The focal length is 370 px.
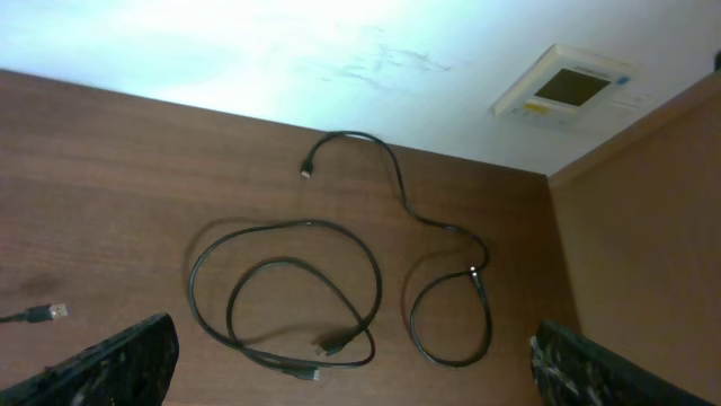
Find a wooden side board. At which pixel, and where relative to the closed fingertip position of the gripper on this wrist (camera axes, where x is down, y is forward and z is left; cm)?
[642,248], offset (3.6, 45.0, -43.0)

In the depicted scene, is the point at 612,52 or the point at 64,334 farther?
the point at 612,52

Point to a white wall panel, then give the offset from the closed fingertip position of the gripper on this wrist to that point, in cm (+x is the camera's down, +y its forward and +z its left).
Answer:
(569, 87), offset (-18.8, 39.0, -28.4)

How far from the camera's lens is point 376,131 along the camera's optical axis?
60.4cm

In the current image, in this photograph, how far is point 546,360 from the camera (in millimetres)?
87

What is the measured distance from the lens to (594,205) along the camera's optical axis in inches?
24.94

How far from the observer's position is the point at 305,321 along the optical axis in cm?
47.4

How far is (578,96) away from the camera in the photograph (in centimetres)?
50.2

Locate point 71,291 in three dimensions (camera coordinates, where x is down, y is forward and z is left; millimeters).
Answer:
(101, 409, 323)

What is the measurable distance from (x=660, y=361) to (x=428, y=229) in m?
0.362

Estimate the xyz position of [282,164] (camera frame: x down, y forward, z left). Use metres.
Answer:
(-0.057, 0.556, 0.114)

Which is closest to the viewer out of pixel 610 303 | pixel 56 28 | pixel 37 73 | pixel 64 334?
pixel 64 334

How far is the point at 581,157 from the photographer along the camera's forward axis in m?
0.665

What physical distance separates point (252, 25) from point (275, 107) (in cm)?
14.8

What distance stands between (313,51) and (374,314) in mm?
354

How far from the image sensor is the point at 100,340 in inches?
15.73

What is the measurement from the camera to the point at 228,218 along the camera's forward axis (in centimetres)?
49.8

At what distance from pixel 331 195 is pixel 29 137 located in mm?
397

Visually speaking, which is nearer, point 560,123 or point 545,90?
point 545,90
